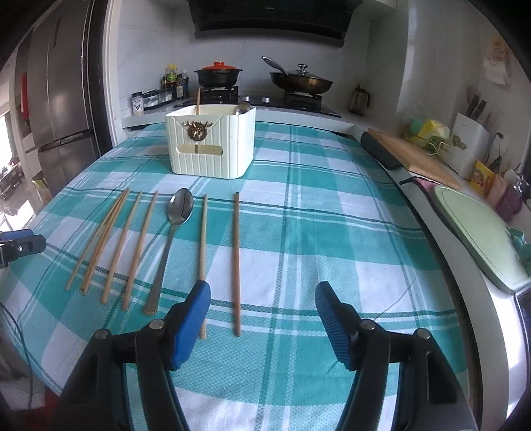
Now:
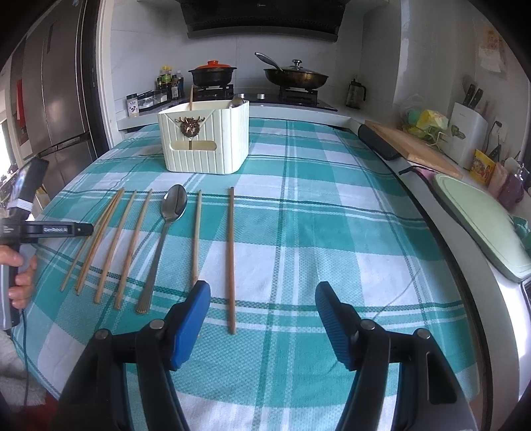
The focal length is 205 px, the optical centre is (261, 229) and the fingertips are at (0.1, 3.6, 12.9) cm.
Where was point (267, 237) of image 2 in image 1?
[271, 244]
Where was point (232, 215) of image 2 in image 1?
[237, 221]
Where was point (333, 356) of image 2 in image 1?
[332, 358]
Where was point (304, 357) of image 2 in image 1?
[304, 359]
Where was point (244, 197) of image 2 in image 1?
[248, 203]
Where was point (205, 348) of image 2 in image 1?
[212, 349]
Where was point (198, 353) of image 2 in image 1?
[205, 354]
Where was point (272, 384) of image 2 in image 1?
[274, 384]
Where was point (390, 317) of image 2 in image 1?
[385, 323]
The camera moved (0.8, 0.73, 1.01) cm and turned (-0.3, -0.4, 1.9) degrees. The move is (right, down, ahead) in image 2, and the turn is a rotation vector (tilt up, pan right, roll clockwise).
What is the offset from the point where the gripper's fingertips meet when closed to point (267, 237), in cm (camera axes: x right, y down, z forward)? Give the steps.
Same point in image 1: (271, 244)
Lens distortion: small
With the camera's turn undone = (271, 244) rotated by (0.3, 0.4, -1.9) degrees = (273, 243)
Parallax in x = 273 - 267 = 6 px, too small to triangulate
Depth ≈ 24.9 cm
Right of the camera = (x - centre x) * depth / focal length = (267 - 261) * 24.9 / 205 = 0.7 cm
Down from the camera = (y - centre y) * depth / focal length = (237 - 229) * 24.9 / 205 = 1.0 cm
From the fingertips = (right, down, depth) - fingertips = (0.7, 1.0, 24.9) - (0.1, 3.6, 12.9) = (0.6, -2.6, 12.0) cm
Between the fingers? no
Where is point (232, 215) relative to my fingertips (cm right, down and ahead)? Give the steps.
Same point in image 1: (237, 221)
Lens distortion: small
With the camera's turn undone = (237, 221) rotated by (0.3, 0.4, -1.9) degrees = (238, 221)
Parallax in x = 238 - 232 = 6 px, too small to triangulate
Depth ≈ 27.6 cm
Right of the camera ≈ -4.1 cm
Down from the camera ≈ -1.8 cm
From the fingertips = (right, down, depth) - fingertips = (-4.1, -1.8, 27.6) - (0.1, 3.6, 12.9) = (-4.2, -5.4, 14.7) cm
Between the fingers? no
